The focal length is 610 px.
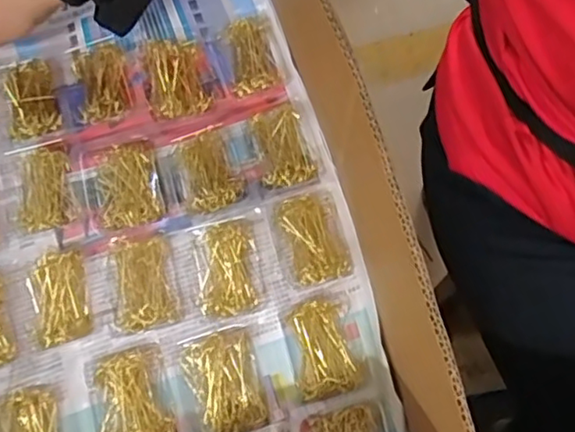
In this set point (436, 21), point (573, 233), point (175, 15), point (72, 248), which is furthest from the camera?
point (436, 21)

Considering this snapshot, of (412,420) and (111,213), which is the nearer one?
(412,420)

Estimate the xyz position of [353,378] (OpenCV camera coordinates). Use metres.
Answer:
(0.050, 0.123, 0.468)

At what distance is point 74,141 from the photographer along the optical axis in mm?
533

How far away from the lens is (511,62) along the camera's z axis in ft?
1.176

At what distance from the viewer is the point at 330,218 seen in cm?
49.8

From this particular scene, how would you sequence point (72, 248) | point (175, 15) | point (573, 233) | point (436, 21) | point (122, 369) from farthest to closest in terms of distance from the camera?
point (436, 21)
point (175, 15)
point (72, 248)
point (122, 369)
point (573, 233)

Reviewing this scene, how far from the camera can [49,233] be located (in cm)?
51.3

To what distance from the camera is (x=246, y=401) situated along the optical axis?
1.523 ft

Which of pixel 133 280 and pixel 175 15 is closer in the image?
pixel 133 280

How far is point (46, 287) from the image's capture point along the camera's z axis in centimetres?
48.1

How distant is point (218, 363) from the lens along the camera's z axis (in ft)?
1.521

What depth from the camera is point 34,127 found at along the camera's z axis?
0.529 meters

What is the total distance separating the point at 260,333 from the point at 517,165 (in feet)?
0.752

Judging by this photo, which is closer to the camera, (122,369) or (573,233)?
(573,233)

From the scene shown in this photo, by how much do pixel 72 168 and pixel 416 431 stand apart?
35.0cm

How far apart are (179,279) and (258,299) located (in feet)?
0.222

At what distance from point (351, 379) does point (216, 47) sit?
320 millimetres

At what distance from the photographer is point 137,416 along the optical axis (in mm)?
459

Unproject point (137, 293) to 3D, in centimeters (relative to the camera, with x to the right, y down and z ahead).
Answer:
(-11.6, 6.0, 48.5)

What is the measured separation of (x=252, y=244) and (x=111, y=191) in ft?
0.405

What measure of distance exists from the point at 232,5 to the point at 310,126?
14.2 centimetres

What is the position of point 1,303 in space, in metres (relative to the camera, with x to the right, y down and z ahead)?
(-0.225, 0.068, 0.499)
